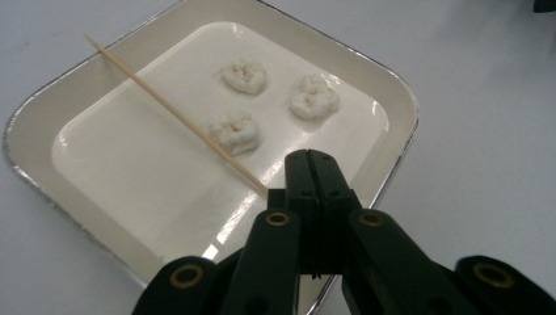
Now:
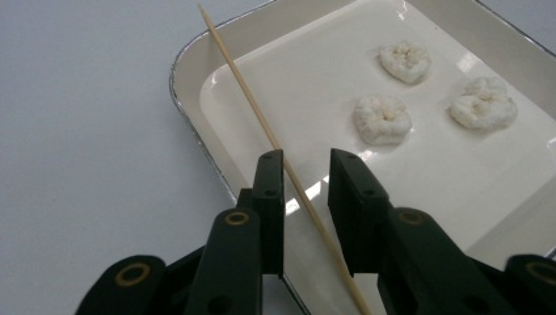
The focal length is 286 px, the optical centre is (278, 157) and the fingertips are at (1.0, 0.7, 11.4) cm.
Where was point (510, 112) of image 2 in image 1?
[332, 98]
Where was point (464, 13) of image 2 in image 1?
[284, 27]
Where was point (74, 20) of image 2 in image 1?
out of view
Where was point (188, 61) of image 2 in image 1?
[24, 124]
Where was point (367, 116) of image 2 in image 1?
[218, 132]
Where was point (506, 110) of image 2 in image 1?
[329, 98]
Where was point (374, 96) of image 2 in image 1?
[221, 113]
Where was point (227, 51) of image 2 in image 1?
[72, 104]
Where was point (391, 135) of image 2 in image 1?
[244, 143]
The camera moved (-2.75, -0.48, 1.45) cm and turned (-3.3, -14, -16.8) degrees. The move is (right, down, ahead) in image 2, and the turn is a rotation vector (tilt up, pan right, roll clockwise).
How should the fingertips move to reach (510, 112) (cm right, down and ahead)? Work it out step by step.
In image 1: (332, 98)
Lens distortion: small
With the camera's turn undone = (332, 98) rotated by (3.3, 14, 16.8) degrees = (429, 106)
Shift in x = 429 − 510 = -81 px
Pixels from centre = 429 − 278 = 151 px
Depth = (focal length × move right − pixels from centre × move ahead) ÷ shift = (286 × (-2.75) − 151 × 1.45) ÷ (-81) = (-786.5 − 218.95) ÷ (-81) = -1005.45 ÷ (-81) = 12.4 cm
Right of the camera = (x − centre x) × depth ÷ focal length = (510 − 278) × 12.4 ÷ 286 = 10.1 cm
Down from the camera = (y − centre y) × depth ÷ focal length = (112 − 157) × 12.4 ÷ 286 = -2.0 cm
From the fingertips = (right, down, depth) − fingertips = (10.1, -2.0, 12.4) − (1.0, 0.7, 11.4) = (9.1, -2.7, 1.0) cm
Between the fingers? no
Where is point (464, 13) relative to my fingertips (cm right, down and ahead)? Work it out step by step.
In image 1: (284, 27)
Lens distortion: small
With the camera's turn undone = (284, 27) rotated by (3.3, 14, 16.8) degrees = (400, 18)
Shift in x = 400 − 464 = -64 px
Pixels from centre = 400 − 278 = 122 px
Depth = (focal length × move right − pixels from centre × move ahead) ÷ shift = (286 × (-2.75) − 122 × 1.45) ÷ (-64) = (-786.5 − 176.9) ÷ (-64) = -963.4 ÷ (-64) = 15.1 cm
Right of the camera ≈ 10.0 cm
Down from the camera ≈ -7.7 cm
From the fingertips = (right, down, depth) − fingertips = (10.0, -7.7, 15.1) − (1.0, 0.7, 11.4) = (9.0, -8.4, 3.7) cm
Between the fingers? no
